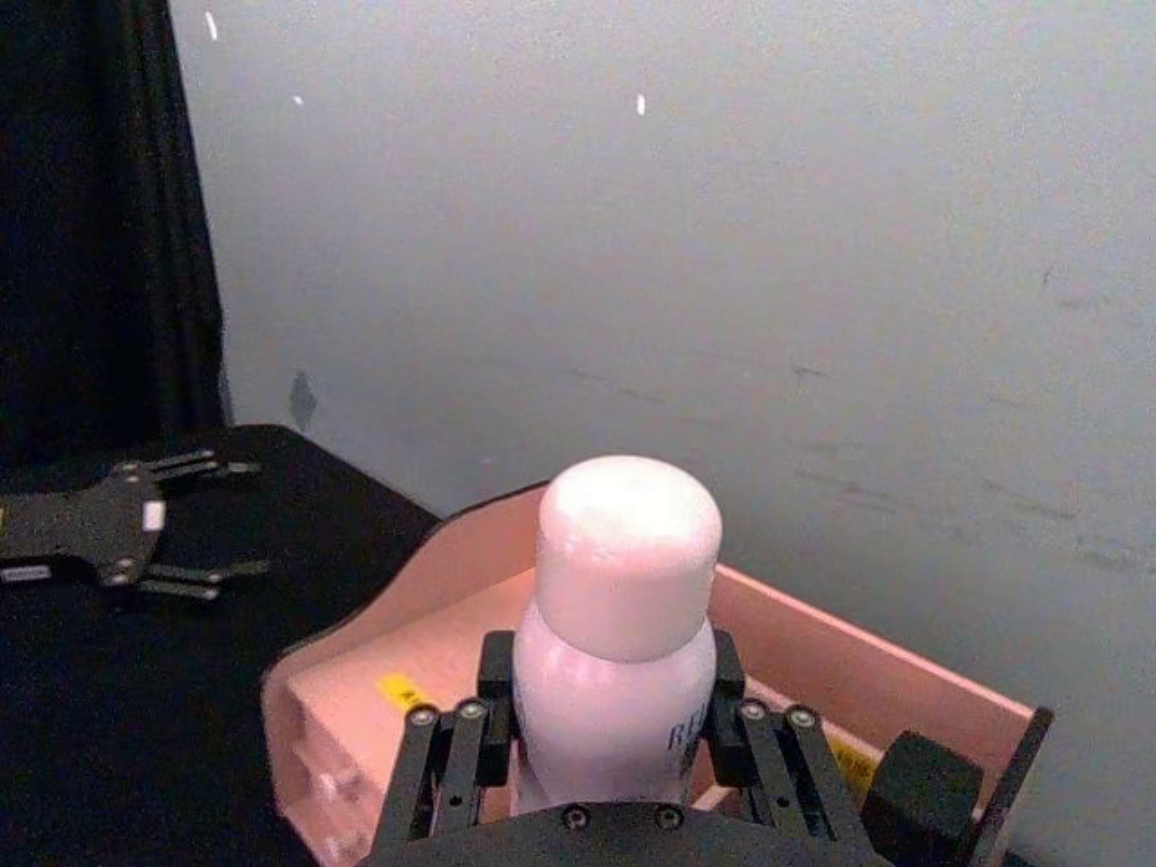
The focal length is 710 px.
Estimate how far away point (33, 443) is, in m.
0.881
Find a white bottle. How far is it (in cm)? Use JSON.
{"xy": [616, 640], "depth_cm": 12.3}
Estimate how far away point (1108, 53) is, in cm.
28.5
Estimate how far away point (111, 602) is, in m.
0.354
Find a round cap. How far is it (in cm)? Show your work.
Position in the image: (627, 524)
Edges: (620, 659), (635, 458)
Size in the image = sqrt((635 - 620)**2 + (659 - 458)**2) = 202 px
Physical size ~ 3.6 cm
Depth = focal length * physical size / size in the image = 710 * 3.6 / 202 = 12.7 cm
